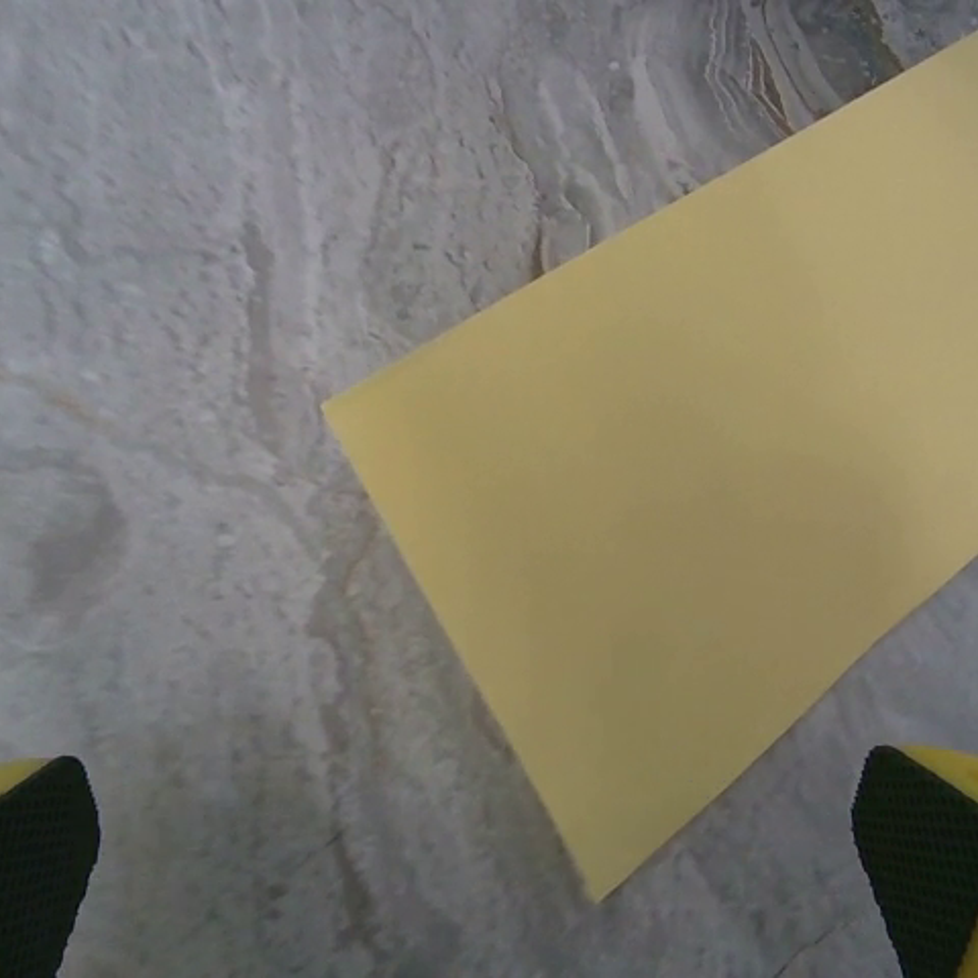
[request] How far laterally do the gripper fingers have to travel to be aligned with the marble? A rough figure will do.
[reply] Something like 0.07 m to the left.
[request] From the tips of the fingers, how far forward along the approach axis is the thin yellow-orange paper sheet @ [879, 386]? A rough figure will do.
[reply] Something like 0.09 m.
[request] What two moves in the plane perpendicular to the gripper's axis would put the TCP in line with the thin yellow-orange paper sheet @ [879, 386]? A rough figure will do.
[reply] You'd move 0.09 m to the right and 0.02 m up.
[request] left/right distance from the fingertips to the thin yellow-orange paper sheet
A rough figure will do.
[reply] It comes to 0.09 m to the right.
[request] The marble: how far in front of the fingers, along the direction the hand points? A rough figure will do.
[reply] 0.09 m or so.
